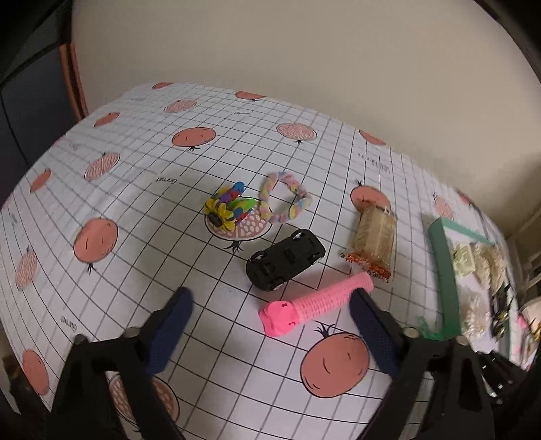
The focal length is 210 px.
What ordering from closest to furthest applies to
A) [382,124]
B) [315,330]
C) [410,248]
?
[315,330]
[410,248]
[382,124]

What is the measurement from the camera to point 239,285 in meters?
0.185

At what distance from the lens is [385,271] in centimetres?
19.5

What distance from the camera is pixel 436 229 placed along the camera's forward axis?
0.784 ft

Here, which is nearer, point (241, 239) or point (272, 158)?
point (241, 239)

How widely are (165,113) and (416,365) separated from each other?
1.598ft

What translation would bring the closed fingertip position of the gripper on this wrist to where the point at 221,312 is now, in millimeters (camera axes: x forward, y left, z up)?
(39, 42, -35)

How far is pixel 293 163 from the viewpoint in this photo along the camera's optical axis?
11.24 inches

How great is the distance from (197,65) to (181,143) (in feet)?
1.108

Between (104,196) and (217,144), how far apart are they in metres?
0.186

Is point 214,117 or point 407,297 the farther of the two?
point 214,117

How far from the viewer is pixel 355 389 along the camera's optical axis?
141mm

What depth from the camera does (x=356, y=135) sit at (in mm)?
368

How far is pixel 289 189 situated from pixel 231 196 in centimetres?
9.1

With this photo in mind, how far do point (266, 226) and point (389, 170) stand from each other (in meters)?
0.267

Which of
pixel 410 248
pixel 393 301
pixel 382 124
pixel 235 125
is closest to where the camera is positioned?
pixel 393 301

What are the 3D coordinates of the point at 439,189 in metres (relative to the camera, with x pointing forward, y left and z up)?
(0.332, -0.367, 0.095)

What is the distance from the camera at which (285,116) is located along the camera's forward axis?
36.5 cm

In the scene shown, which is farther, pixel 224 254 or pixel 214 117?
pixel 214 117

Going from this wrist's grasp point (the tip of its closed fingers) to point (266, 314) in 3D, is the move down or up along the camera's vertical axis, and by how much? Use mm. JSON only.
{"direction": "down", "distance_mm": 27}

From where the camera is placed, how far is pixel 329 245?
22.1cm

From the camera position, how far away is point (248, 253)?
203 mm

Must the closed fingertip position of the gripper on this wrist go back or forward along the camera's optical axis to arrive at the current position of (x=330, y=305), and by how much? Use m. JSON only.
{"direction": "forward", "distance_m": 0.031}

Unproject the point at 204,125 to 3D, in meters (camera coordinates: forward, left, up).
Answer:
(0.317, 0.113, 0.188)

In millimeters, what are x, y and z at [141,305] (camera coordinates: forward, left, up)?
(159, 119, -67)

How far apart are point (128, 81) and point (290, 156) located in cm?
74.1

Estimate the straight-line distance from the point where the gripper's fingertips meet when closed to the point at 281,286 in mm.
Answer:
63
